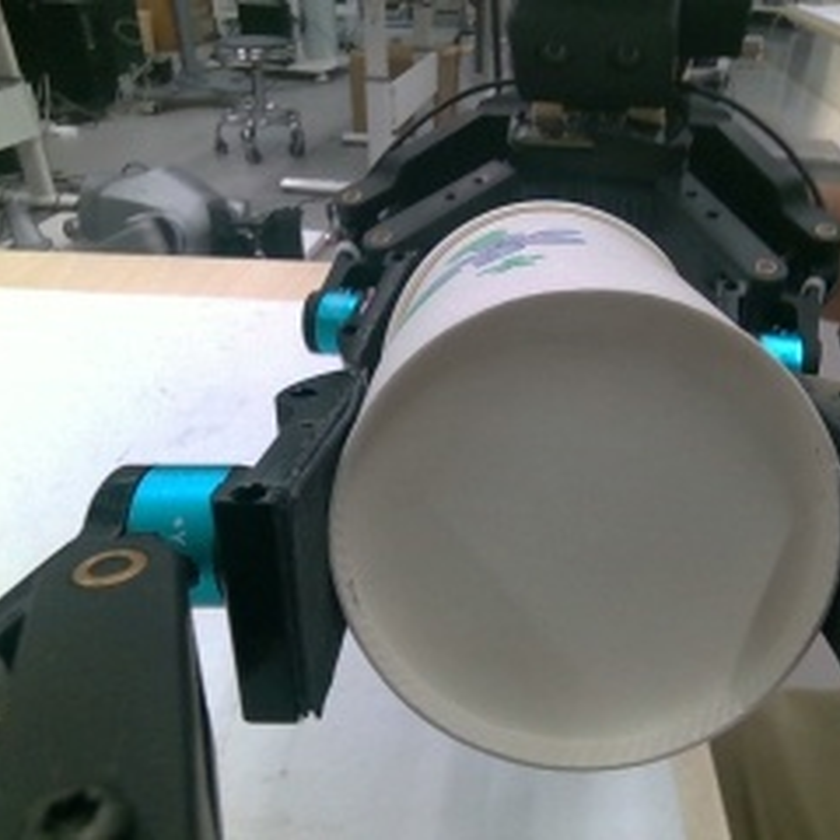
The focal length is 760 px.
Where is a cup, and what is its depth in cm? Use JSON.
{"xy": [589, 516], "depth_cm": 8.0}
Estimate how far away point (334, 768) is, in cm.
23.3
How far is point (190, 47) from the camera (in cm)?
402.1
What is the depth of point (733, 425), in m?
0.078
